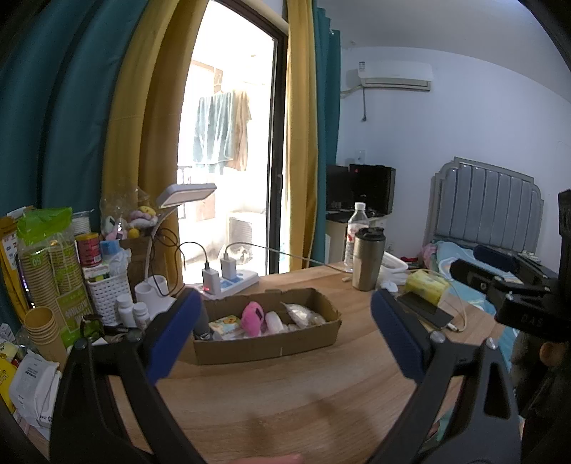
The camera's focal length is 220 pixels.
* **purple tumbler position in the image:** Not in frame.
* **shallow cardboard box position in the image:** (271, 342)
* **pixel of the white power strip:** (232, 281)
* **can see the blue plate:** No.
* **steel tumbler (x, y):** (367, 258)
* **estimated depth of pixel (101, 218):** 0.430 meters.
